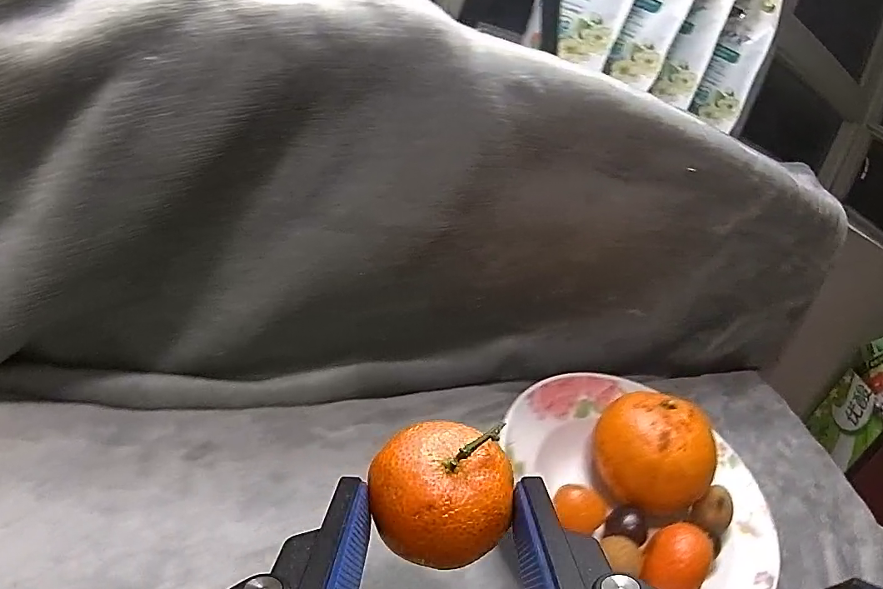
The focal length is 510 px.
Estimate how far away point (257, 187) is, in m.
0.200
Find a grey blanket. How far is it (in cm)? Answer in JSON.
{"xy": [259, 172], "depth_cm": 19.5}
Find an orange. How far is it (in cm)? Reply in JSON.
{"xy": [440, 511], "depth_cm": 10.9}
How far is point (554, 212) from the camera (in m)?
0.252
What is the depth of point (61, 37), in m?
0.117
